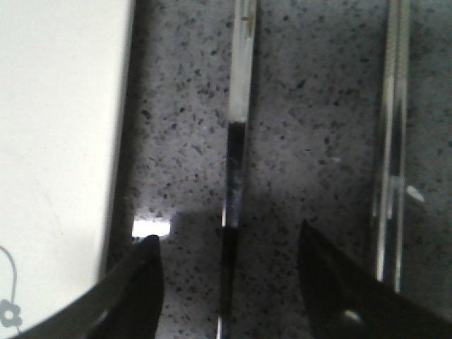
Aligning the TCP with the slim shiny metal utensil seen at (388, 203) requires a shift to the right.
Relative to the camera, the slim shiny metal utensil seen at (388, 203) sits at a depth of 129 mm.
